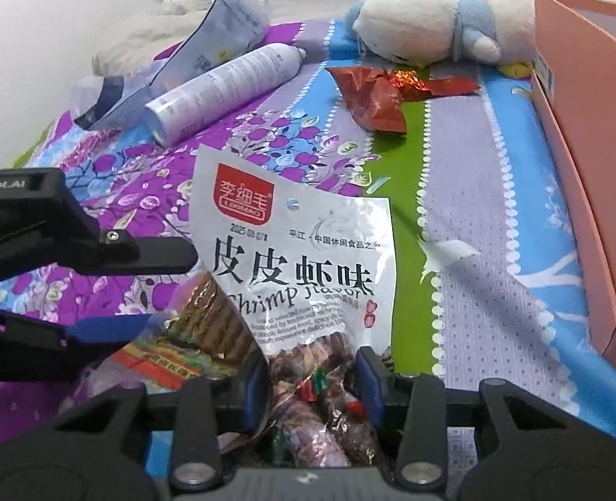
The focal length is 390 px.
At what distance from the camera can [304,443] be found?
0.354ft

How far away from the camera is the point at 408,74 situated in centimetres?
36.3

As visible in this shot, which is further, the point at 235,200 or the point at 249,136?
the point at 249,136

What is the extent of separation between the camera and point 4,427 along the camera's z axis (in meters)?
0.170

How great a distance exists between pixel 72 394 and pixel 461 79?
444mm

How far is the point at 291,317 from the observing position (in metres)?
0.139

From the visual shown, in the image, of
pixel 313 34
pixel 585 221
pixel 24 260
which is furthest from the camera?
pixel 313 34

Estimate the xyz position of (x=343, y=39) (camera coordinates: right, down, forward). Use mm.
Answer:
(48, -286, 470)

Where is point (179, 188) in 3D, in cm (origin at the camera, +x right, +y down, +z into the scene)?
(-10.4, -5.1, 30.0)

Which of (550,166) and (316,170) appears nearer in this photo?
(550,166)

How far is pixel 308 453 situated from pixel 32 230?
0.405 ft

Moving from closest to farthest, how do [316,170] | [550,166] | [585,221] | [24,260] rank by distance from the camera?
[24,260], [585,221], [550,166], [316,170]

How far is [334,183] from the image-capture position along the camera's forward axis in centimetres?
27.0

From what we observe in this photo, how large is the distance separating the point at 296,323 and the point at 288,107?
312 mm

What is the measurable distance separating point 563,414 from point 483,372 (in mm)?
89

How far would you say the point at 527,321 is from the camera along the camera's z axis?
0.151 m

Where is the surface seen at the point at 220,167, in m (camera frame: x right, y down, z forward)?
(-0.034, -0.032, 0.146)

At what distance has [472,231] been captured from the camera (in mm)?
210

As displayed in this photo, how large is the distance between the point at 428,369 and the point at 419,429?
0.093 meters

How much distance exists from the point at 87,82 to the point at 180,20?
440 millimetres

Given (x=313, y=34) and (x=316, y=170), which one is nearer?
(x=316, y=170)

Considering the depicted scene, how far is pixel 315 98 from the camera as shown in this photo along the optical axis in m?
0.398

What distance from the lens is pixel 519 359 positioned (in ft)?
0.489
